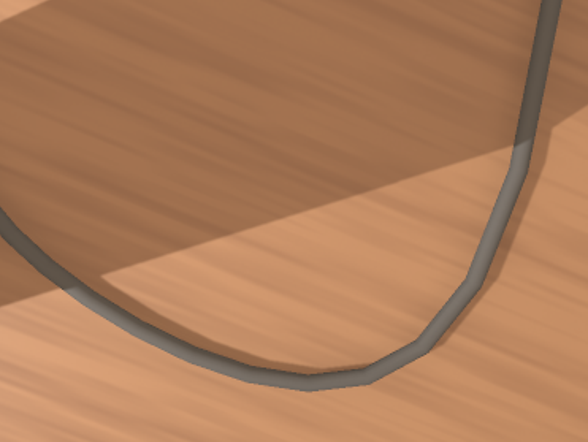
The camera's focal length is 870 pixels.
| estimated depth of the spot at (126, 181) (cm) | 19.7 |
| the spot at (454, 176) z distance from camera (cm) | 20.3 |
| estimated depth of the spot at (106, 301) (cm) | 19.9 |
